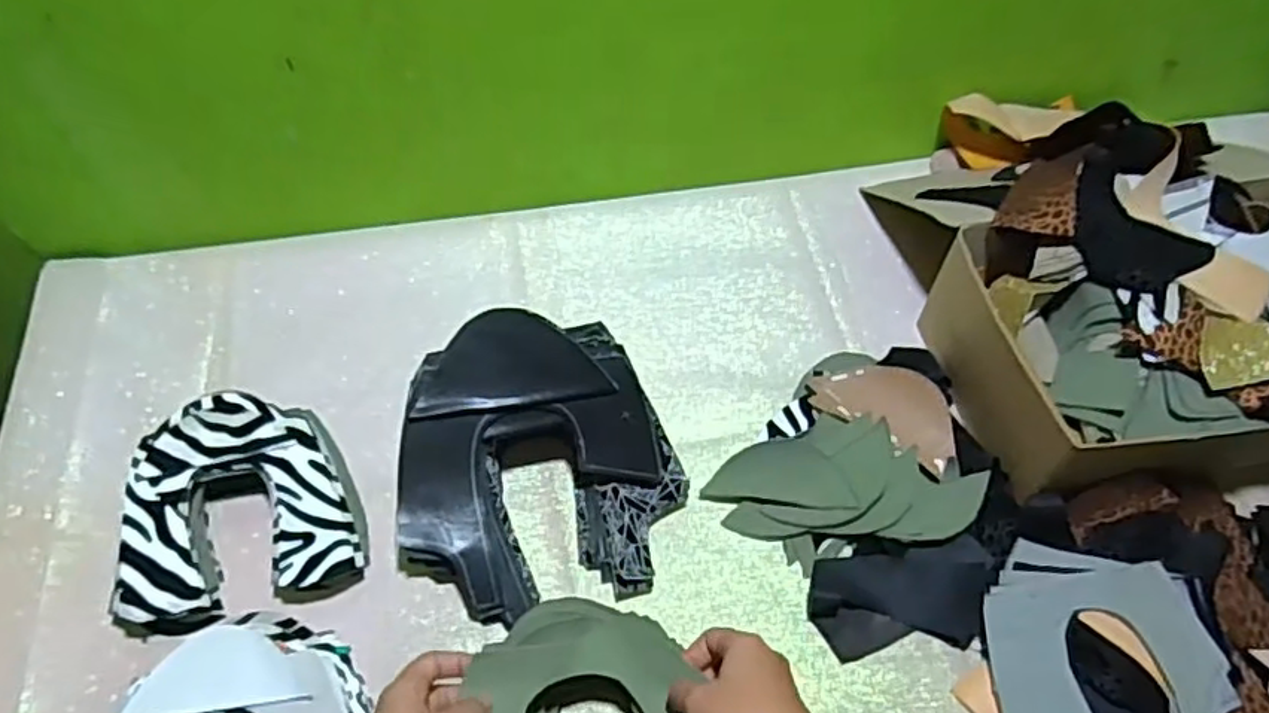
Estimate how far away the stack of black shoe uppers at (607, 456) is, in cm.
61.4
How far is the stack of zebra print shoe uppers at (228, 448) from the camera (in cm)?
61.2
